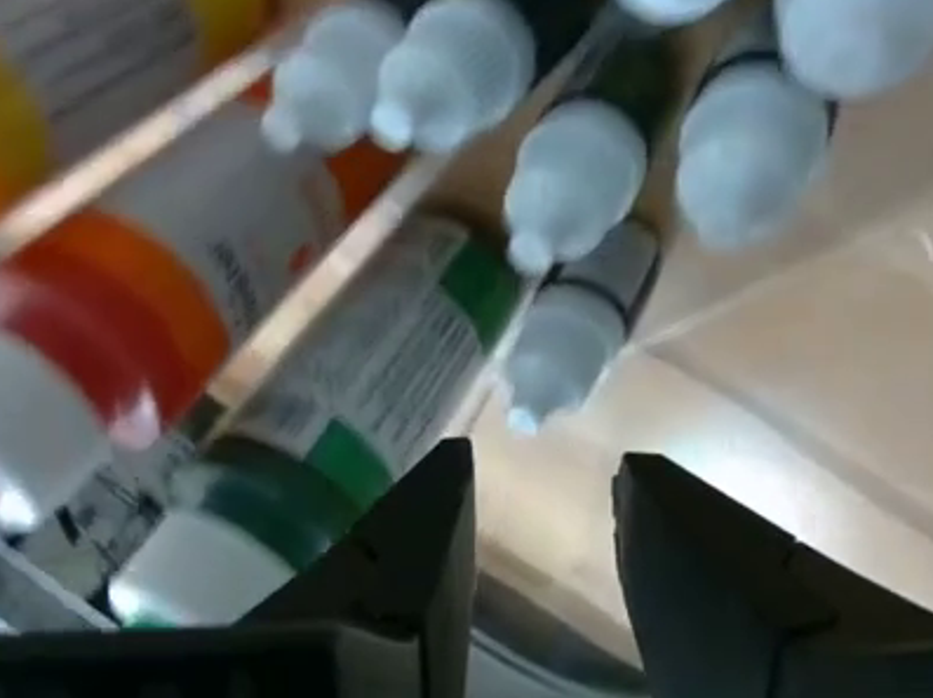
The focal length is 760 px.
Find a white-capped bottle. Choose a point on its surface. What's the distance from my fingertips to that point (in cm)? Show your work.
Where the fingertips would meet: at (554, 476), depth ≈ 11.0 cm
White-capped bottle: at (588, 301), depth ≈ 13.0 cm
Forward = object depth − fingertip depth = 13.0 − 11.0 = 2.0 cm
Right of the fingertips ≈ 0.8 cm
Down from the fingertips ≈ -2.6 cm
Total distance = √(forward² + right² + down²) = √(2.0² + 0.8² + (-2.6)²) = 3.4 cm
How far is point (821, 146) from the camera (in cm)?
9.4
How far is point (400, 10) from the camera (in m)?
0.106
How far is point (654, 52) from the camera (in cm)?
11.9
